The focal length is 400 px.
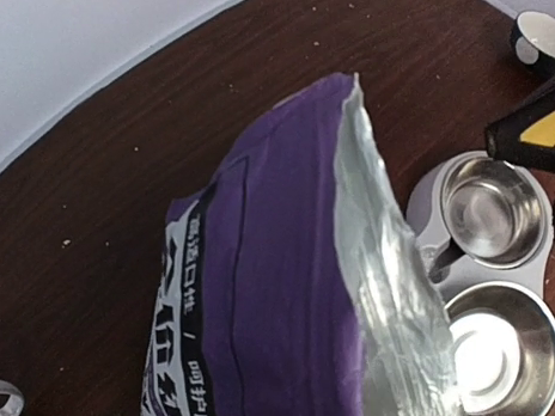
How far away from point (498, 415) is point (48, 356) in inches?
17.60

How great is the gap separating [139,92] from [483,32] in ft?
1.716

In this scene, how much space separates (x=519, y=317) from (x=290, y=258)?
1.018ft

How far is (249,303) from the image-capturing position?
0.353ft

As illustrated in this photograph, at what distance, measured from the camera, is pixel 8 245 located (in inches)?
16.55

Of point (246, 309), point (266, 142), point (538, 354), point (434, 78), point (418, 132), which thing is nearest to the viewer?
point (246, 309)

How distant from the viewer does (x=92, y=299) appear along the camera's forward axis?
0.386m

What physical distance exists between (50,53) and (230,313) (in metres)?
0.502

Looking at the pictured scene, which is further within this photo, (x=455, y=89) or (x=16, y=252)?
(x=455, y=89)

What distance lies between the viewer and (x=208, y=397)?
0.116m

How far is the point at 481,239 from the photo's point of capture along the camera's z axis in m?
0.377

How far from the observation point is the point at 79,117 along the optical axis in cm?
49.9

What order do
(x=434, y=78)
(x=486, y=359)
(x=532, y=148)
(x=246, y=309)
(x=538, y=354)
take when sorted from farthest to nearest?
(x=434, y=78) → (x=486, y=359) → (x=538, y=354) → (x=532, y=148) → (x=246, y=309)

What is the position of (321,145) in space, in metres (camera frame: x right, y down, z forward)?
(0.011, -0.017, 0.105)

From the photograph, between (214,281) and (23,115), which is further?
(23,115)

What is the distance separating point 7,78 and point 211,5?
0.325 meters

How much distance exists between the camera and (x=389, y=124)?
18.14 inches

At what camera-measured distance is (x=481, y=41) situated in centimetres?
53.1

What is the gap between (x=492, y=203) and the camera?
0.389 metres

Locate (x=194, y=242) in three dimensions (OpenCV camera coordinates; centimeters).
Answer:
(-3.0, 1.2, 14.1)

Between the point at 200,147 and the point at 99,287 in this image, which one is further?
the point at 200,147

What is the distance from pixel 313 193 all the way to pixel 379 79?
0.444m

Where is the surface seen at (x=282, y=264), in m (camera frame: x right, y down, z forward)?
(0.001, 0.014, 0.101)
